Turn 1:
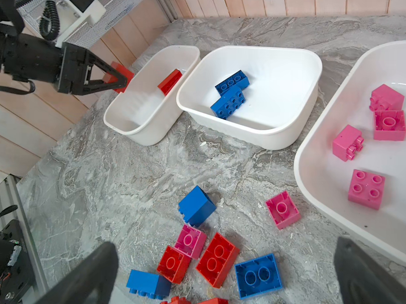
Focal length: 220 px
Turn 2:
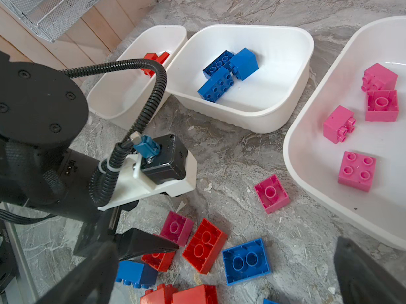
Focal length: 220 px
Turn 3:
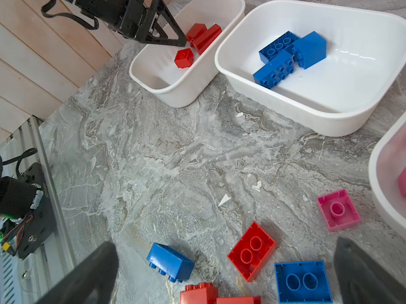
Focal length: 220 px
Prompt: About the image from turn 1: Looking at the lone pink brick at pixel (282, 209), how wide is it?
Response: about 1.3 inches

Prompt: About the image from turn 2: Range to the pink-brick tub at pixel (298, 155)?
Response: about 10.1 inches

